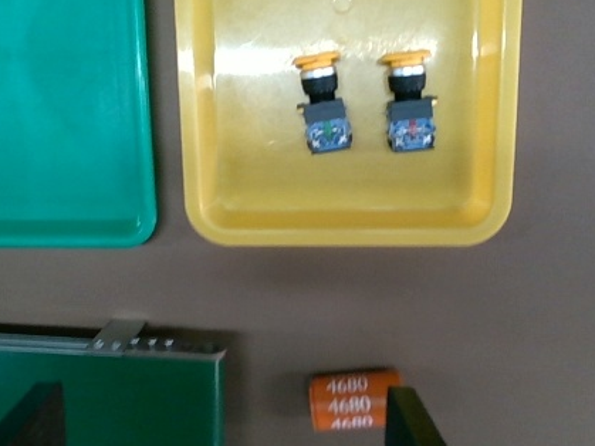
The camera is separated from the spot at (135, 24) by 17.1 inches.
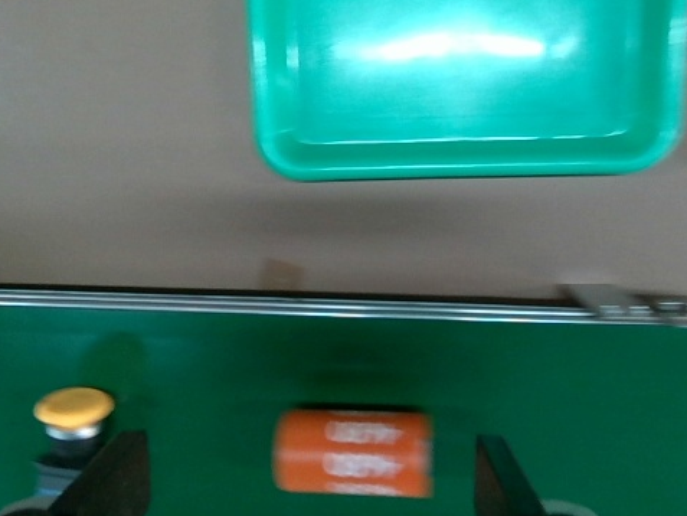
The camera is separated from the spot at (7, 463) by 14.2 inches.
